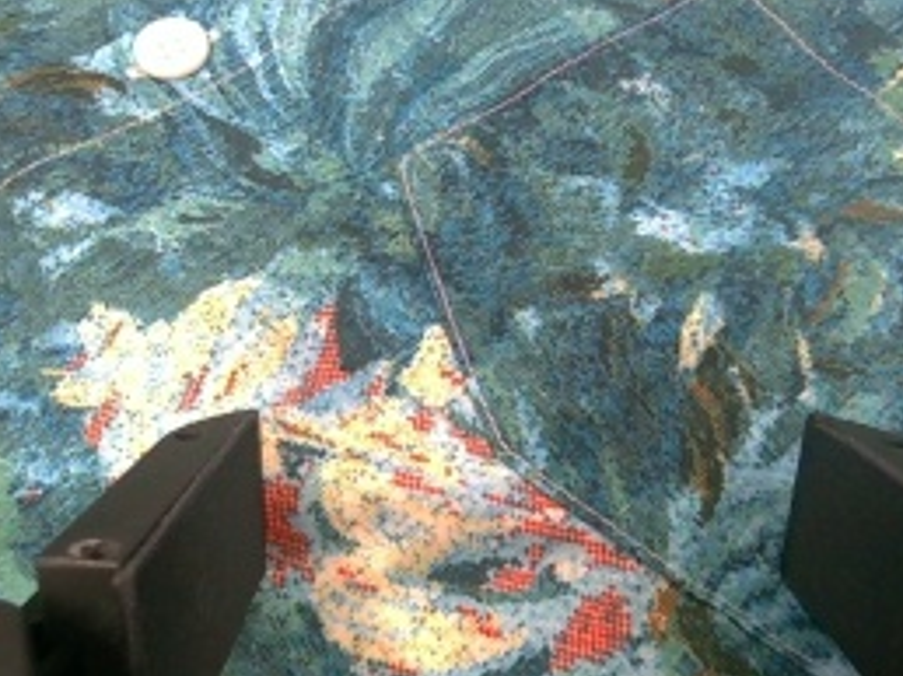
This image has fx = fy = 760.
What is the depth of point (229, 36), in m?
0.143
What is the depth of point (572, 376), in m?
0.118
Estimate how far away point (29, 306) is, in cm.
12.2
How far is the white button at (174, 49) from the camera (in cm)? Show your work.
Actual size ≈ 1.4 cm
Edge pixels: (134, 49), (208, 49)
Size in pixels = 208 − 134 = 74 px
Depth = focal length × actual size / size in pixels = 760 × 1.4 / 74 = 14.4 cm
